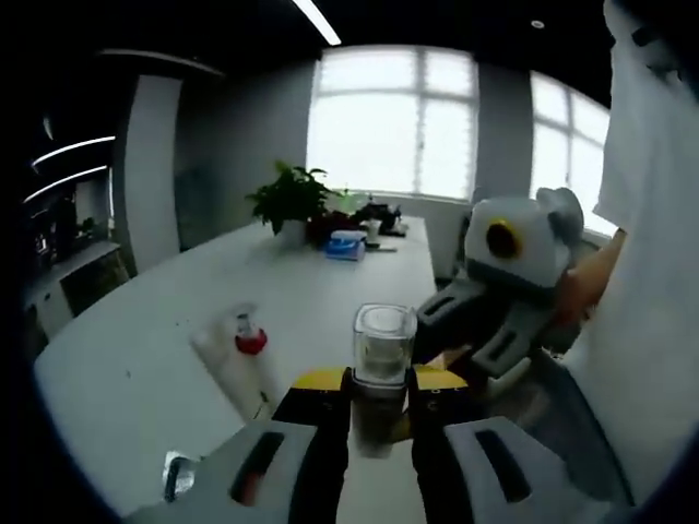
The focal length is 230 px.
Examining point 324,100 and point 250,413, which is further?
point 324,100

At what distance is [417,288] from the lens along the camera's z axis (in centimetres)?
66.2

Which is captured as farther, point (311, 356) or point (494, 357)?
point (311, 356)

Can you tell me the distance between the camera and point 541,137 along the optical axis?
1614mm

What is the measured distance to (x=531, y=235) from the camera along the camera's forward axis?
113 mm

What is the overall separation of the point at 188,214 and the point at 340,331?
3.282 metres

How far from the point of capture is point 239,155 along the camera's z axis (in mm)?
2138

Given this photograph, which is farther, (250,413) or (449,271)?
(449,271)

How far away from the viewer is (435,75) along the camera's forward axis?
162.8 centimetres

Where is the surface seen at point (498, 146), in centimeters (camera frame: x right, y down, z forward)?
(121.3, -118.1, 176.4)

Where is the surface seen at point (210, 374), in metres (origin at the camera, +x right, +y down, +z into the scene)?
(-0.165, 0.107, 0.173)

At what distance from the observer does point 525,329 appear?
11.9 centimetres

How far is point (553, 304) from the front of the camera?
4.74 inches

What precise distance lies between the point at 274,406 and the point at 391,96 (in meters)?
2.458

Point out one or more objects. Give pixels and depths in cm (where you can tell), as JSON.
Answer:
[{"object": "small foil sachet", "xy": [177, 477]}, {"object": "potted plant", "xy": [289, 197], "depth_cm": 88.2}, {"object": "white table", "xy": [164, 360]}, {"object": "bottle", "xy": [382, 355], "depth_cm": 10.4}]

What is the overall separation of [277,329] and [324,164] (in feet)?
6.882

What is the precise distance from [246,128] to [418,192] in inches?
83.17

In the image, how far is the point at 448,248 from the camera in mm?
2236
